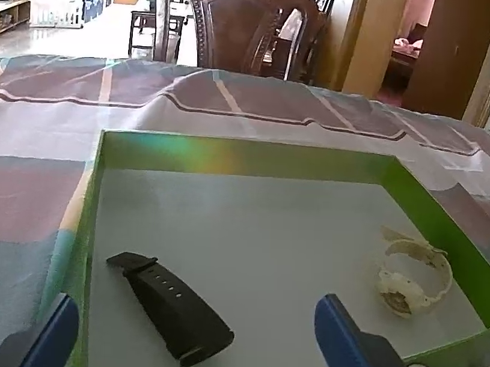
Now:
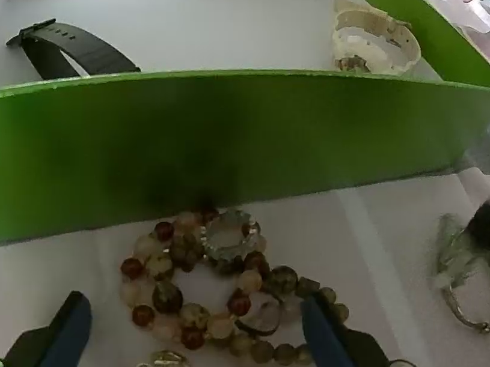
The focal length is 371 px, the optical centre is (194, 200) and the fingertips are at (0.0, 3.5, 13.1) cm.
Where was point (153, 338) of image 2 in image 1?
out of view
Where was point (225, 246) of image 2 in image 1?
out of view
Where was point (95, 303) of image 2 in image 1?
out of view
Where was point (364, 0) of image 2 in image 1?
[409, 220]
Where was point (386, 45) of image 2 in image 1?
[424, 276]
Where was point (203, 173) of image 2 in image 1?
out of view
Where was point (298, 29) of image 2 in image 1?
[350, 252]
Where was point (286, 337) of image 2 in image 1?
out of view
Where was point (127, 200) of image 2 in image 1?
out of view
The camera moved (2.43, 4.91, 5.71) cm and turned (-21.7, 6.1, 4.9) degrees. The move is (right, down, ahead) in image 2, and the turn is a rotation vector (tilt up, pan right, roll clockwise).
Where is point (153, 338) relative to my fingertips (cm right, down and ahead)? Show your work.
Match in image 1: out of view, so can't triangulate
Depth ≈ 12.3 cm
Right of the camera ≈ -1.4 cm
Down from the camera ≈ 4.9 cm
Offset = (right, down, depth) - fingertips = (-1.4, 4.9, 12.3) - (0.0, 3.5, 13.1) = (-1.4, 1.4, -0.8) cm
Would the fingertips close on that exact spot? maybe
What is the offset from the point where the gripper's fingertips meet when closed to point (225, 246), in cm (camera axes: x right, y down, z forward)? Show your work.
Match in image 1: out of view, so can't triangulate
Depth ≈ 13.8 cm
Right of the camera = (x - centre x) · depth / focal length = (225 - 194) · 13.8 / 371 = 1.2 cm
Down from the camera = (y - centre y) · depth / focal length = (246 - 200) · 13.8 / 371 = 1.7 cm
Offset = (right, down, depth) - fingertips = (1.2, 1.7, 13.8) - (0.0, 3.5, 13.1) = (1.2, -1.8, 0.7) cm
Would the fingertips close on that exact spot? maybe
